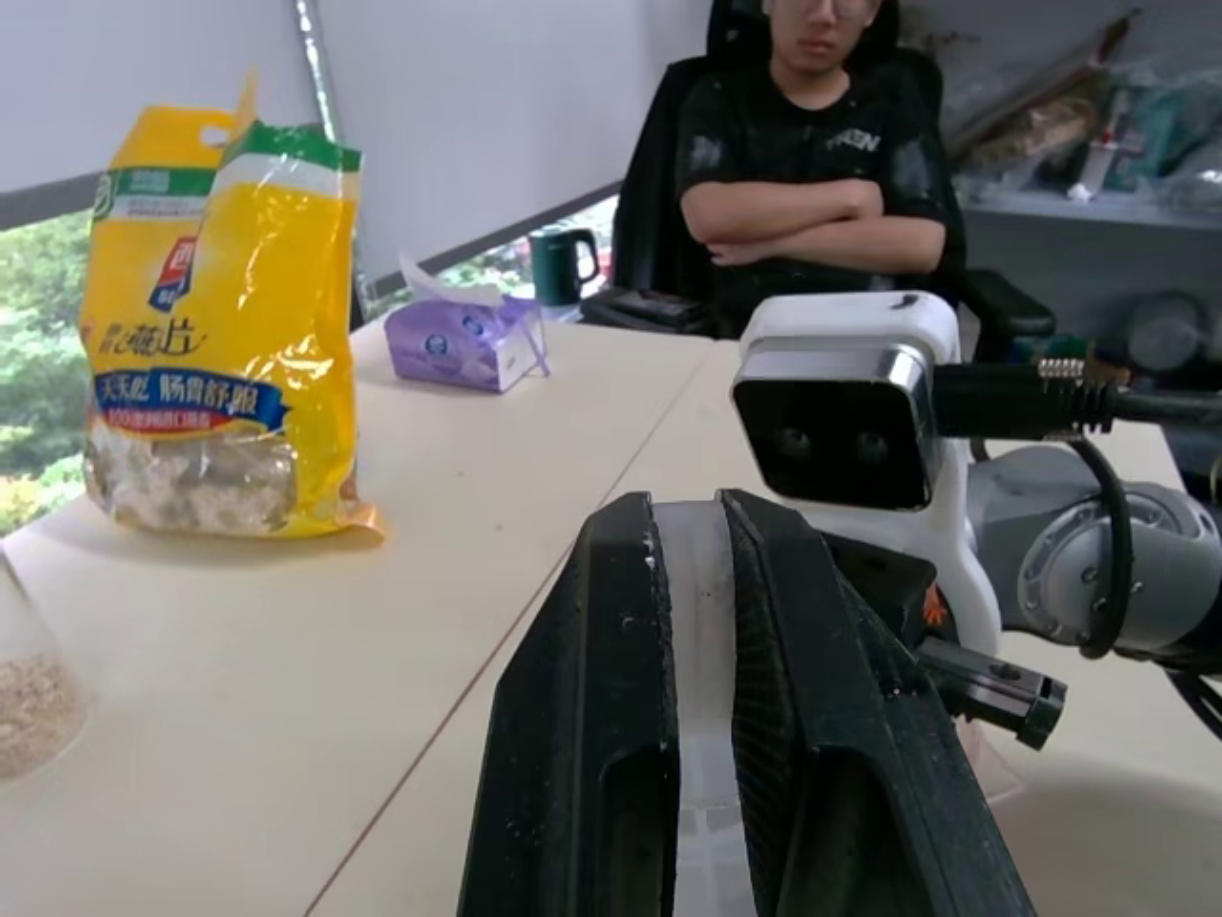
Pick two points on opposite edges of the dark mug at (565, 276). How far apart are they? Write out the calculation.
True size ≈ 14.7 cm
Edges: (565, 230), (565, 306)
Size in pixels = 306 − 230 = 76 px
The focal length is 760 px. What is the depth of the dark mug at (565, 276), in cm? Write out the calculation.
Depth = focal length × true size ÷ size in pixels = 760 × 14.7 ÷ 76 = 147.0 cm
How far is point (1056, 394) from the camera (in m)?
0.144
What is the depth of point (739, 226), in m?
1.072
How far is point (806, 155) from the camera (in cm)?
107.2
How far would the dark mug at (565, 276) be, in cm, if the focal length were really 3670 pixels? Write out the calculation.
Depth = focal length × true size ÷ size in pixels = 3670 × 14.7 ÷ 76 = 709.9 cm
